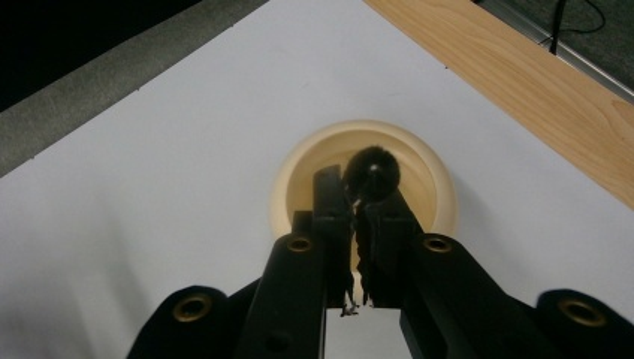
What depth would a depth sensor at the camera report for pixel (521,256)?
approximately 9.2 in
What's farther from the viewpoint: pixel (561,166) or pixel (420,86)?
pixel (420,86)
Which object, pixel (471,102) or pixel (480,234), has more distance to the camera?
pixel (471,102)
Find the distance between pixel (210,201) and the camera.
approximately 11.3 in
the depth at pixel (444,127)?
approximately 11.1 in
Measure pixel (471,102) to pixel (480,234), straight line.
approximately 4.6 in
